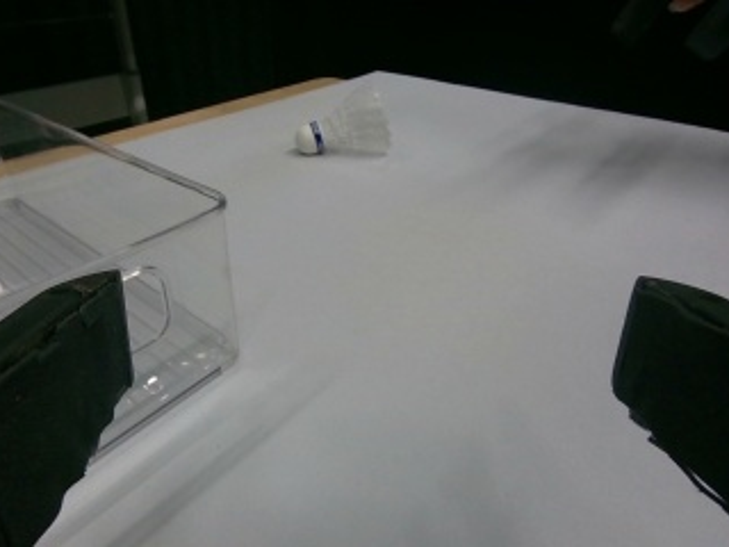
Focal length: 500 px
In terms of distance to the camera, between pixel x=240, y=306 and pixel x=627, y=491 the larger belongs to pixel x=240, y=306.
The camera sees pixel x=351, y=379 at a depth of 8.5 in.
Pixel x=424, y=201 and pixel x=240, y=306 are 6.8 in apart.
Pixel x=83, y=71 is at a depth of 71.4 in.
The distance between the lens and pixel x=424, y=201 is 14.5 in.
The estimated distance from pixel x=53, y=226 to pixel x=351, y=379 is 9.2 in.
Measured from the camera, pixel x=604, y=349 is 9.6 in away.
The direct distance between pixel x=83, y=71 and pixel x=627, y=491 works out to 86.0 in.
